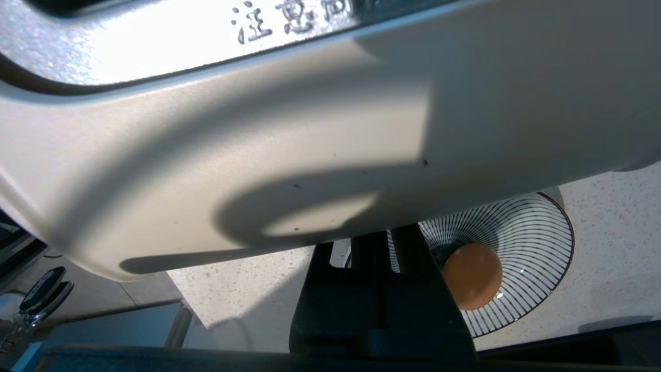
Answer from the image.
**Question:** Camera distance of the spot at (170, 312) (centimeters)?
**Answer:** 144cm

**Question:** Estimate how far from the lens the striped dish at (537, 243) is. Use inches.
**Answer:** 11in

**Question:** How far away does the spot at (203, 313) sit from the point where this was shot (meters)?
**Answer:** 0.32m

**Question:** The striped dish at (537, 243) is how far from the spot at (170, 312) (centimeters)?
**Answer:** 153cm

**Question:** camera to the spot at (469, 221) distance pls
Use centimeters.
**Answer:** 26cm

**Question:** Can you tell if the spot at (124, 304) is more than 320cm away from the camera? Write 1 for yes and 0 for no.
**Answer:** 0

